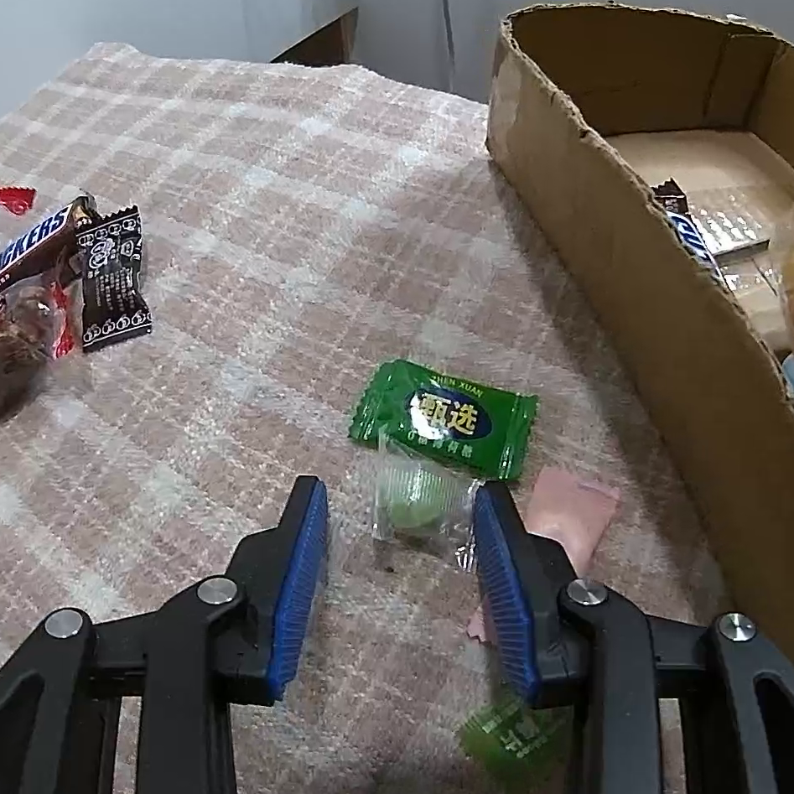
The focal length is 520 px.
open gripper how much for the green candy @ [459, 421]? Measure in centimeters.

about 2.2cm

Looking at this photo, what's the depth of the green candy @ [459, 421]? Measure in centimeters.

about 13.1cm

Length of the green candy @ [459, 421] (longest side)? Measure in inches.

about 1.8in

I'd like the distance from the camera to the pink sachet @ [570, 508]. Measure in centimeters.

about 12.0cm

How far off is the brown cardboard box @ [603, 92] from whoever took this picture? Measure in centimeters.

about 17.8cm

